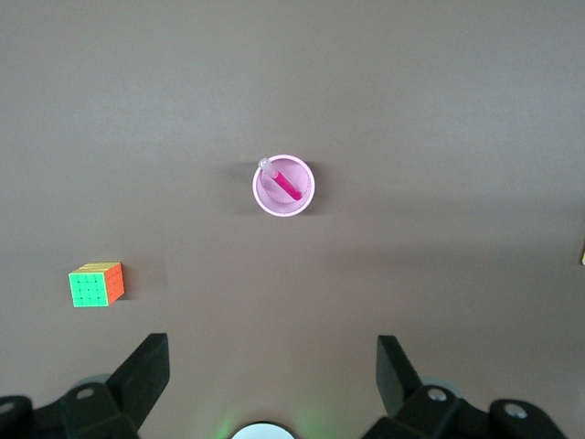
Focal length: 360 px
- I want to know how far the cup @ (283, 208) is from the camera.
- 57.3 cm
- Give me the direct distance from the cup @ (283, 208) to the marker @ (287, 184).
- 4.0 cm
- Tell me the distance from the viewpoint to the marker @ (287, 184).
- 55.8 cm
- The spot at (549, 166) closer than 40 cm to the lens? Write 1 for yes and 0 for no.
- 0
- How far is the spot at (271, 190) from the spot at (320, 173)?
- 8.8 cm
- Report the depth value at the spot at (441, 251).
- 63.3 cm
